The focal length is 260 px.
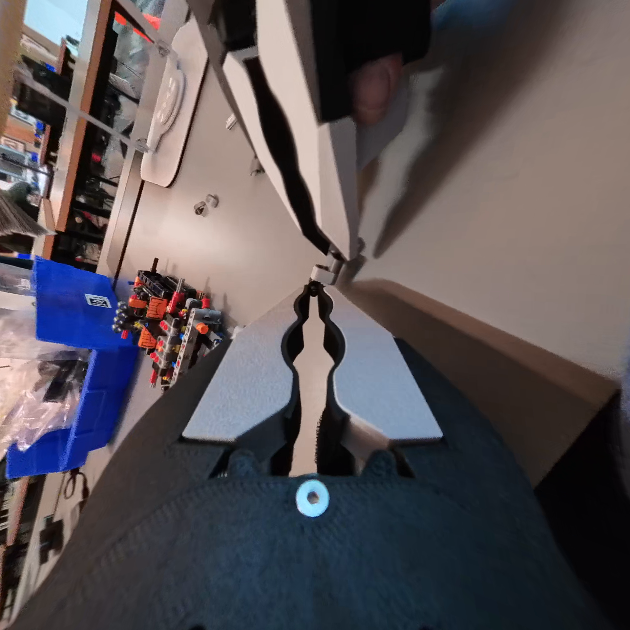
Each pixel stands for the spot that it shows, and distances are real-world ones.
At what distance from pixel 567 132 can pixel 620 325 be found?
7.6 centimetres

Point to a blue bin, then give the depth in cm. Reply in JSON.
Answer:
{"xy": [75, 305], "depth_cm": 38.3}

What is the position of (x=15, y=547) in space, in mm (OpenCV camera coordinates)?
(-3081, 2393, 2717)

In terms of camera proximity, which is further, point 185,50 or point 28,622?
point 185,50

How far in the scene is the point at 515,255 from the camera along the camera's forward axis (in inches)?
4.30

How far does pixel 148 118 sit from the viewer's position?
1.548 feet

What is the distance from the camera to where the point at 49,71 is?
7.165 feet

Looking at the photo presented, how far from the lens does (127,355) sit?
369 mm

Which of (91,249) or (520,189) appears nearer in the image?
(520,189)

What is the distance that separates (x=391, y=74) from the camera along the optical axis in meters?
0.099

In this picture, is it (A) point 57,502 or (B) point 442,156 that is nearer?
(B) point 442,156

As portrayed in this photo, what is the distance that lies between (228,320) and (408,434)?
8.00 inches

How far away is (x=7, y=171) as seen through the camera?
2445 millimetres

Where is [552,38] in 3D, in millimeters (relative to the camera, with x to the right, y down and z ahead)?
(97, -114, 109)

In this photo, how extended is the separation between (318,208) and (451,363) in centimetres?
9.3

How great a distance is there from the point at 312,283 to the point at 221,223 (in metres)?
0.168

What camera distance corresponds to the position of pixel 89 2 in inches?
52.12

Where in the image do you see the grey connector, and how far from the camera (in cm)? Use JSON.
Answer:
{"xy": [326, 272], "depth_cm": 15.0}

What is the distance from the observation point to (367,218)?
0.515ft
